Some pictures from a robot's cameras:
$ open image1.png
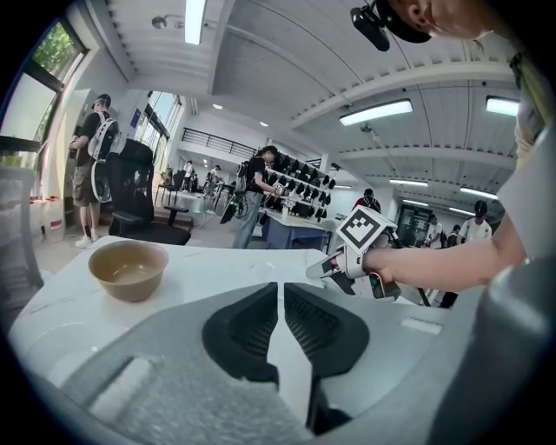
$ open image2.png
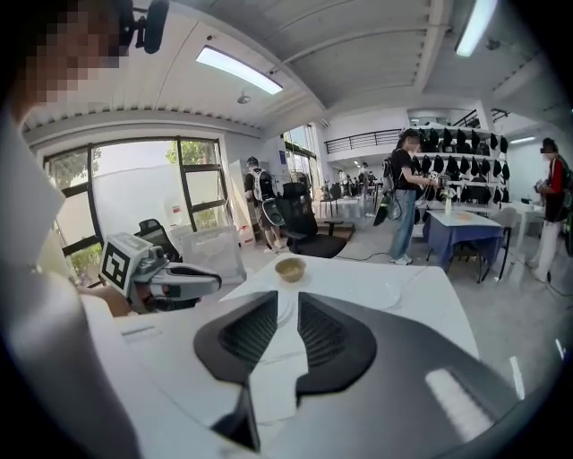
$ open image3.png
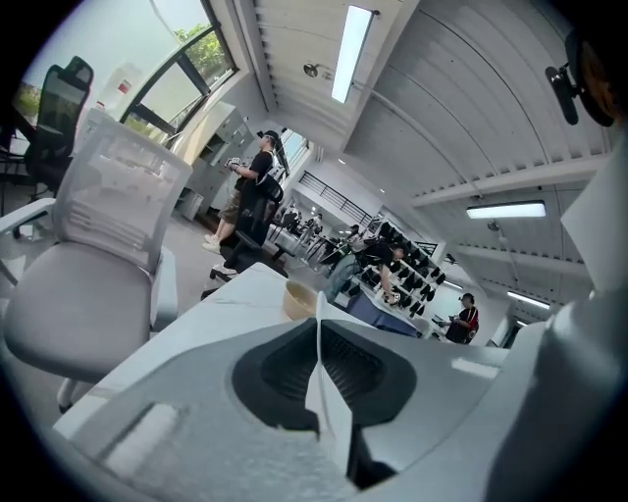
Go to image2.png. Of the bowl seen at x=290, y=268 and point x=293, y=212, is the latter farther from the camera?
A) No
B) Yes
B
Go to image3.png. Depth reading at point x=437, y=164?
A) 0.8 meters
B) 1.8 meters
B
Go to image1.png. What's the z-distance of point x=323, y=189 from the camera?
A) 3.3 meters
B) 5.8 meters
A
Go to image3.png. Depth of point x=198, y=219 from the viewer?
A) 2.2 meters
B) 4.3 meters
A
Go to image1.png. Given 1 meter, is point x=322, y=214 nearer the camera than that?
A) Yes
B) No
B
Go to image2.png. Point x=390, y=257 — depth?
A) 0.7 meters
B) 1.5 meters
B
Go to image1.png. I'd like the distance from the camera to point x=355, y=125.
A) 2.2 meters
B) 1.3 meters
A
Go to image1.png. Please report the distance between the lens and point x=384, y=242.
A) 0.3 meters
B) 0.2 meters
B
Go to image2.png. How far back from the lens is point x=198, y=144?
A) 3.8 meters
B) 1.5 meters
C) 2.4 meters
C
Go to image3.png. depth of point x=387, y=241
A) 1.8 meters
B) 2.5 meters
B
